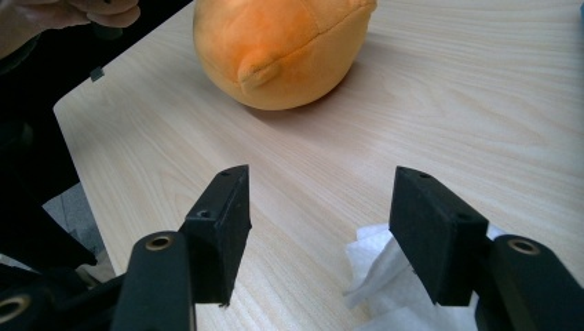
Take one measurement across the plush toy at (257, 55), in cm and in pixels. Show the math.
Physical span ≈ 11.6 cm
Opposite edges: (197, 55), (356, 55)
Apparent span = 356 - 197 = 159 px
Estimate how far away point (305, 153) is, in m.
0.220
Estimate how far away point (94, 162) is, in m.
0.324
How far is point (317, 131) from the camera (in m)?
0.229
